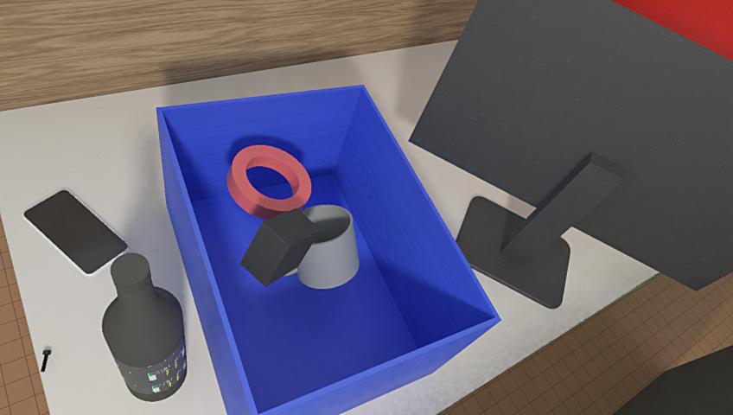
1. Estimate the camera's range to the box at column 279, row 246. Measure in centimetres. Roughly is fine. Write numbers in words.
fifty-four centimetres
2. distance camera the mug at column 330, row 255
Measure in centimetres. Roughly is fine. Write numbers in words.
sixty-two centimetres
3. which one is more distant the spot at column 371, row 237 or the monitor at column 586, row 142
the spot at column 371, row 237
